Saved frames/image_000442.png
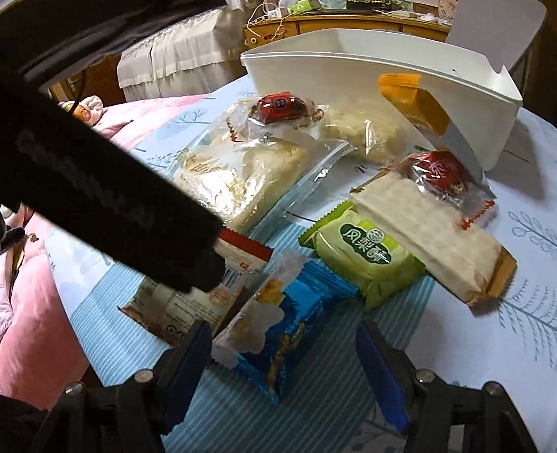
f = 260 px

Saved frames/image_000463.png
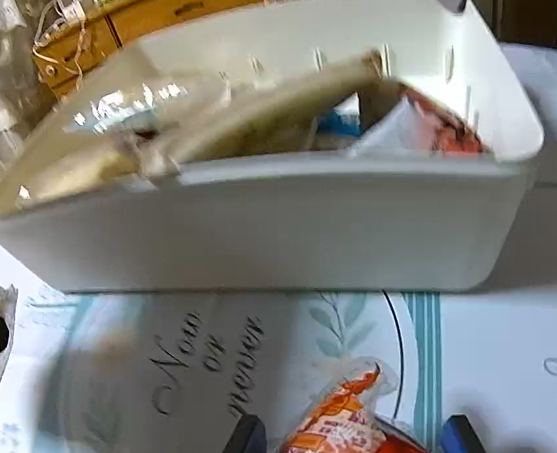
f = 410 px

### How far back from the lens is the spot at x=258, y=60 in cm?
36.5 centimetres.

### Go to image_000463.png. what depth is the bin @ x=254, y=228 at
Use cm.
17.2 centimetres.

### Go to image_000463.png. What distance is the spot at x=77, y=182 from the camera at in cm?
22.5 centimetres.

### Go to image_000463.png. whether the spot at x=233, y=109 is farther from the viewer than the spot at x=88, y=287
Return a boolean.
False

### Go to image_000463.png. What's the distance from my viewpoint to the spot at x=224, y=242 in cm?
18.3 centimetres.

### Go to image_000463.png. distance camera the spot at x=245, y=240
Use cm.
18.0 centimetres.

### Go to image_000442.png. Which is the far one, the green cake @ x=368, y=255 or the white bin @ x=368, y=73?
The white bin.

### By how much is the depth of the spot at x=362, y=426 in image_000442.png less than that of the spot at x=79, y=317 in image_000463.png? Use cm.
15.1 centimetres.

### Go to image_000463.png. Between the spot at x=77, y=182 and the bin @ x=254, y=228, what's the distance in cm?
12.9 centimetres.

